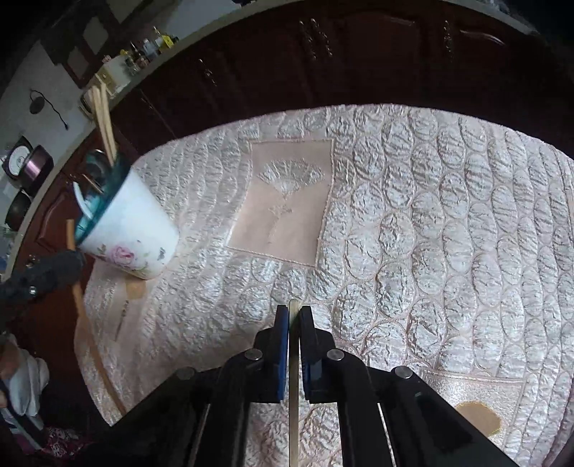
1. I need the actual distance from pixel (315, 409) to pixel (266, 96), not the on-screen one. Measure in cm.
89.2 cm
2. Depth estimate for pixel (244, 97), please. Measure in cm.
68.4 cm
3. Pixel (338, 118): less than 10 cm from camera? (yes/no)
no
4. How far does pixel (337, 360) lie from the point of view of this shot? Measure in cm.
7.6 cm
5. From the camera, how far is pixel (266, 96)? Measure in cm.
67.0 cm
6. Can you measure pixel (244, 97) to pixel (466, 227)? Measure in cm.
86.0 cm
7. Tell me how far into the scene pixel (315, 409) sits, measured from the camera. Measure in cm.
12.5 cm
